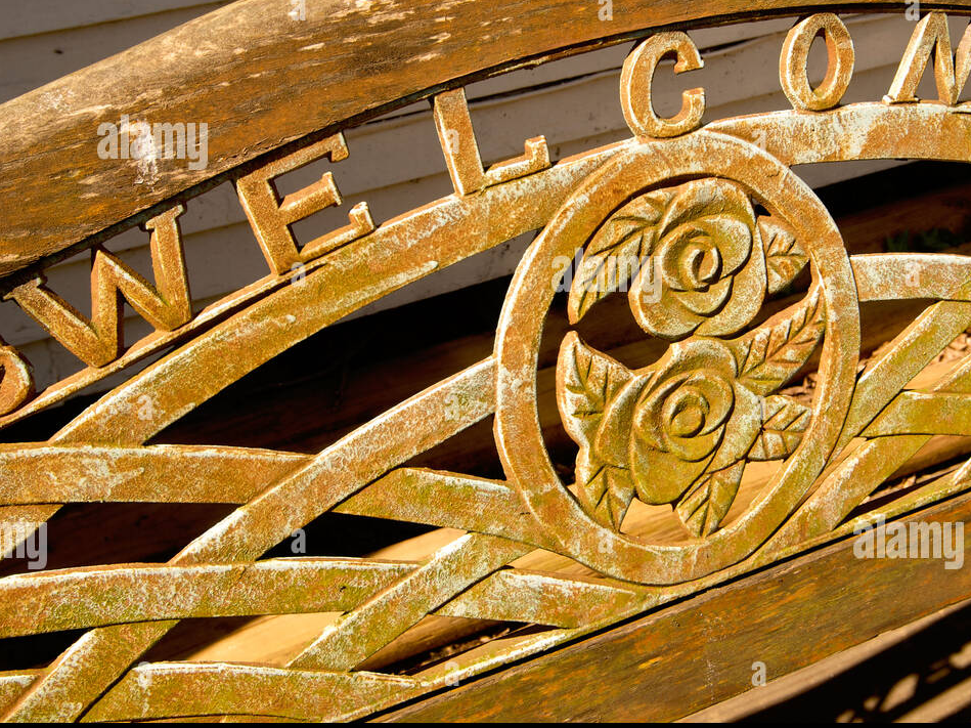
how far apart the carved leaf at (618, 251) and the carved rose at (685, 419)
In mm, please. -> The carved rose at (685, 419) lies at a distance from the carved leaf at (618, 251) of about 76 mm.
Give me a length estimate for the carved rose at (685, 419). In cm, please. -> A ruler laid along the carved rose at (685, 419) would read about 11.1 cm.
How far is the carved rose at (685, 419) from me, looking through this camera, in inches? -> Relative to the camera, the carved rose at (685, 419) sits at a depth of 21.9 in.
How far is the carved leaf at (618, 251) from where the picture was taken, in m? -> Measured from the camera, the carved leaf at (618, 251) is 0.524 m away.
